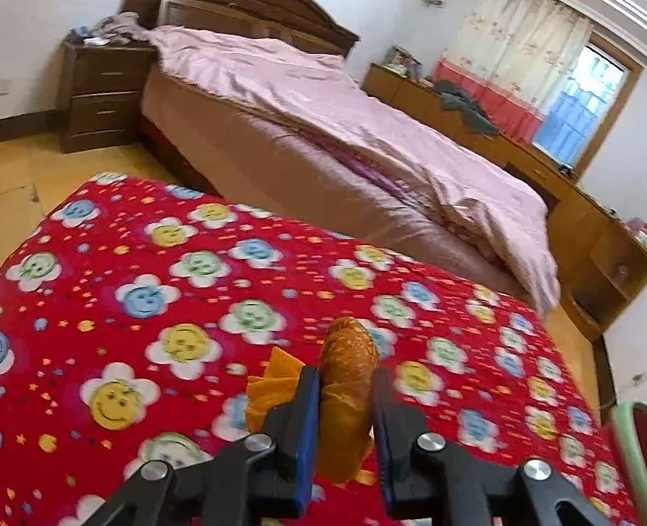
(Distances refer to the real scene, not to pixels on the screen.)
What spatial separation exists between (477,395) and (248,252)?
215 millimetres

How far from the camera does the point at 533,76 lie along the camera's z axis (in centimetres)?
249.7

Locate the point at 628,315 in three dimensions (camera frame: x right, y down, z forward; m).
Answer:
(2.025, 0.306, 1.619)

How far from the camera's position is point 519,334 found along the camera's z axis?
0.344 m

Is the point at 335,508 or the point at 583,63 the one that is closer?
the point at 335,508

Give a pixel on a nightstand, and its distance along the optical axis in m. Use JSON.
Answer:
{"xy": [98, 90], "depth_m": 1.170}

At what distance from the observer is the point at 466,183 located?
44.61 inches

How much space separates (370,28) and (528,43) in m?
1.540

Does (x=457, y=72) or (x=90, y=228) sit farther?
(x=457, y=72)

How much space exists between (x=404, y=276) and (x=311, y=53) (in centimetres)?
259.0

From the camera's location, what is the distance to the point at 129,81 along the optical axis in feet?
4.139

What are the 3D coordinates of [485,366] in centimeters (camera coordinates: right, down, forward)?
(14.2, 9.0, 27.1)

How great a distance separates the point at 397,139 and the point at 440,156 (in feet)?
0.803

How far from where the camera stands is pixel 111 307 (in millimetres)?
178

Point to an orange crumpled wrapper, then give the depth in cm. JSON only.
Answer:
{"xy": [347, 383], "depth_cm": 10.3}

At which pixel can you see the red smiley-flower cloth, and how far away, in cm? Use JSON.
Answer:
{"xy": [140, 344], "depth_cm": 16.9}

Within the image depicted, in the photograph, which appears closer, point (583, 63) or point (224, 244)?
point (224, 244)

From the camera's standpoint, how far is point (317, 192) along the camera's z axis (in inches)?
37.67

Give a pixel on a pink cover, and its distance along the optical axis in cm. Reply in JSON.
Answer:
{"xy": [354, 141], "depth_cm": 95.3}

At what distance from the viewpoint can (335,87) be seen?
6.246 feet

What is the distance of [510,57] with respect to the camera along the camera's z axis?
257.6 centimetres
